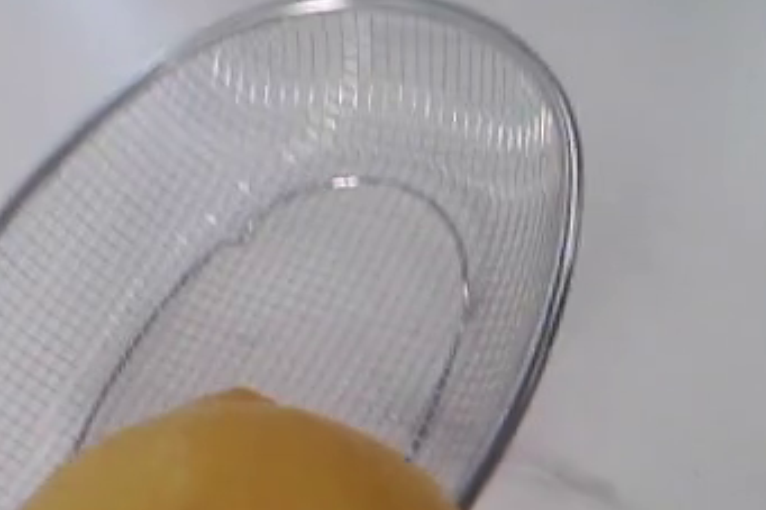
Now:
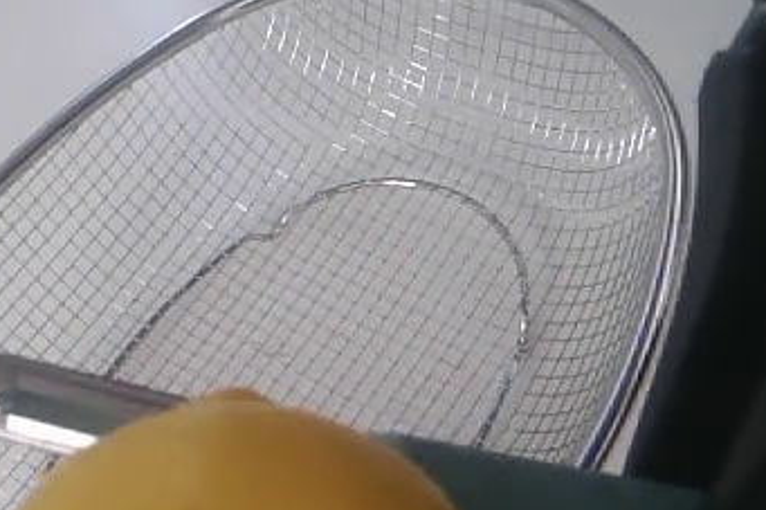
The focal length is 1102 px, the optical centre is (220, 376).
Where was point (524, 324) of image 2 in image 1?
[466, 290]
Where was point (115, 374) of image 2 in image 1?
[117, 378]
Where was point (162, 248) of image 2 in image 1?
[146, 264]
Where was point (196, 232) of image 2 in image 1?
[173, 246]
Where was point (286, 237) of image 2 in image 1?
[253, 240]
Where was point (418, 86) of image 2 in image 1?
[352, 98]
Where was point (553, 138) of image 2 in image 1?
[472, 130]
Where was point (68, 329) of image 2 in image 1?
[72, 343]
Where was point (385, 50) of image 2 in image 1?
[319, 71]
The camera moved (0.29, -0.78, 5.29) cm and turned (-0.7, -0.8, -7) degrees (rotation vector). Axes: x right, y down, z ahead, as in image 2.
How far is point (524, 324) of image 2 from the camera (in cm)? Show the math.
Match in image 1: (466, 290)
Lens distortion: small
Corrected for the turn = (466, 290) rotated by (0.7, 0.8, 7) degrees = (492, 308)
Parallax in x = 492 − 524 = -32 px
Pixels from centre = 492 − 220 = 272 px
Depth = (focal length × move right − pixels from centre × move ahead) / parallax = (1102 × 0.29 − 272 × 5.29) / (-32) = (319.58 − 1438.88) / (-32) = -1119.3 / (-32) = 35.0 cm
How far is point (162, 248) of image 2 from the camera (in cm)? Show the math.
Match in image 1: (146, 264)
Lens distortion: small
Corrected for the turn = (146, 264) rotated by (0.7, 0.8, 7) degrees = (176, 243)
Parallax in x = 176 − 162 = 14 px
Pixels from centre = 176 − 220 = -44 px
Depth = (focal length × move right − pixels from centre × move ahead) / parallax = (1102 × 0.29 − (-44) × 5.29) / 14 = (319.58 − (-232.76)) / 14 = 552.34 / 14 = 39.5 cm
